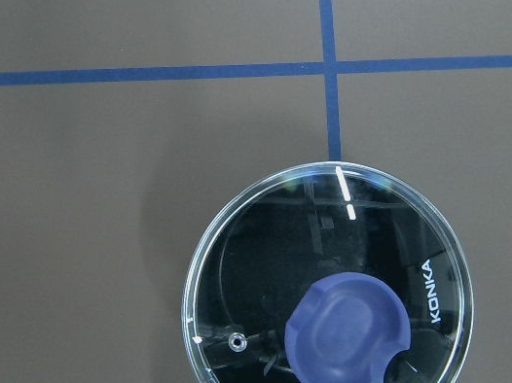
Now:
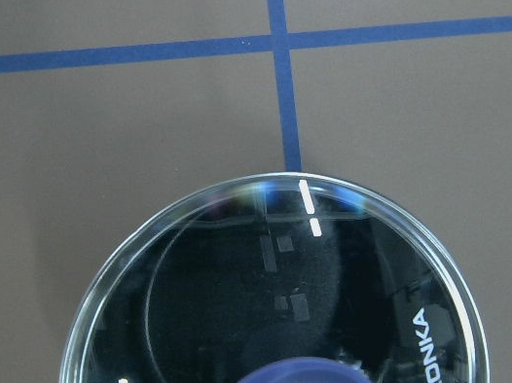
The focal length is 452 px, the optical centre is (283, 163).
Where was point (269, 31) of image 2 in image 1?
[322, 59]
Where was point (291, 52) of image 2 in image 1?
[338, 75]
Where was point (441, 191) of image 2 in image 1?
[448, 188]
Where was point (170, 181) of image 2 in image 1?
[242, 168]
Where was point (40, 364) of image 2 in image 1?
[138, 300]
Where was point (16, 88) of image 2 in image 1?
[133, 93]
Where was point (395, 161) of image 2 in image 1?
[414, 163]
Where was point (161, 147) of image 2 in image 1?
[236, 142]
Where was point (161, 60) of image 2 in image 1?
[240, 77]
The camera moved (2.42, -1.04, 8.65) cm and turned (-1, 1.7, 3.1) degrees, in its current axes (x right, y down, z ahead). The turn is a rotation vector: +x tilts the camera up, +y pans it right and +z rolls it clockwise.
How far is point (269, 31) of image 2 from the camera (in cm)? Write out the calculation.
In image 1: (322, 59)
Lens distortion: small
With the camera's turn undone = (322, 59) rotated by (1, -1.7, -3.1) degrees = (303, 49)
Parallax in x = 303 - 269 = 34 px
Pixels from centre = 303 - 283 = 20 px
Depth = (focal length × move right - pixels from centre × move ahead) / parallax = (452 × 2.42 - 20 × 8.65) / 34 = (1093.84 - 173) / 34 = 920.84 / 34 = 27.1 cm
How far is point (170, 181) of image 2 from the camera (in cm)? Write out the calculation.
In image 1: (242, 168)
Lens distortion: small
With the camera's turn undone = (242, 168) rotated by (1, -1.7, -3.1) degrees = (229, 163)
Parallax in x = 229 - 170 = 59 px
Pixels from centre = 229 - 283 = -54 px
Depth = (focal length × move right - pixels from centre × move ahead) / parallax = (452 × 2.42 - (-54) × 8.65) / 59 = (1093.84 - (-467.1)) / 59 = 1560.94 / 59 = 26.5 cm
